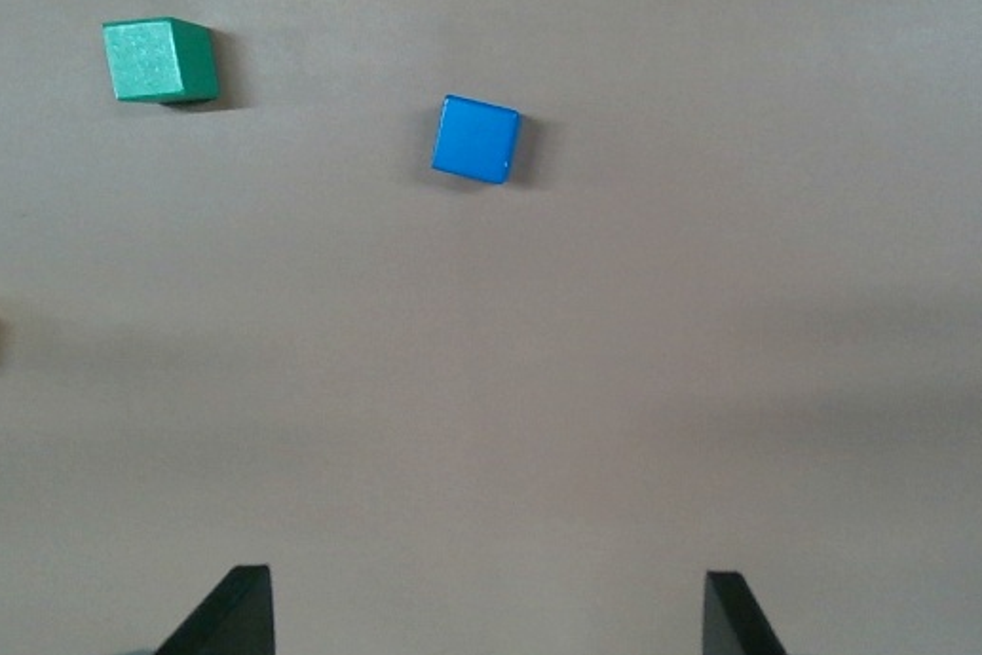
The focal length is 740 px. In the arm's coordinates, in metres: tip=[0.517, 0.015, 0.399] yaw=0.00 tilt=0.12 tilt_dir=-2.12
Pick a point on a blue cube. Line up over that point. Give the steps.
Blue cube: pixel (475, 137)
Going straight down, the gripper lands at: (558, 285)
Offset right in the picture ≈ -0.052 m
Offset up in the picture ≈ 0.108 m
Picture right, in the arm's axes = (cos(yaw), sin(yaw)) = (cos(0.00), sin(0.00)) = (1.000, 0.000)
Picture up, in the arm's axes = (-sin(yaw), cos(yaw)) = (0.000, 1.000)
Move = offset right × picture right + offset up × picture up = -0.052 × (1.000, 0.000) + 0.108 × (0.000, 1.000) = (-0.052, 0.108) m
Target = tip + move = (0.517, 0.015) + (-0.052, 0.108) = (0.465, 0.123) m
Distance to move = √((-0.052)² + 0.108²) = 0.120 m
Lined up already (within 0.02 m)? 0.120 ≥ 0.02, so no
